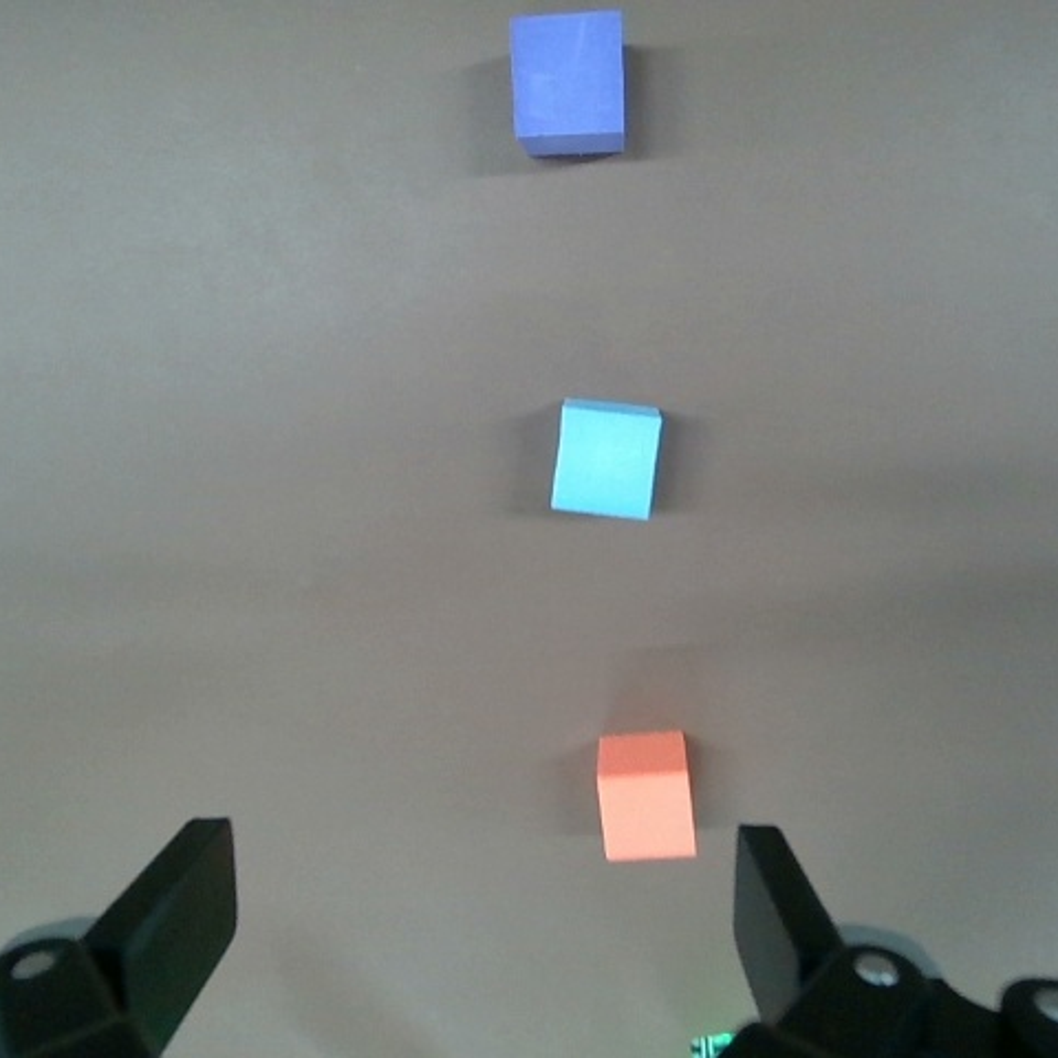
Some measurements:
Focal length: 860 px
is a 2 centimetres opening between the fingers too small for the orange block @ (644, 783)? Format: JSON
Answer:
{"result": true}
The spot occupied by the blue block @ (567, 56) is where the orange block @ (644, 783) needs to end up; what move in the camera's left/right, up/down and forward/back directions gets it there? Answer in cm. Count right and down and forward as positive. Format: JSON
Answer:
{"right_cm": -5.3, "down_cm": -41.8, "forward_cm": -11.8}
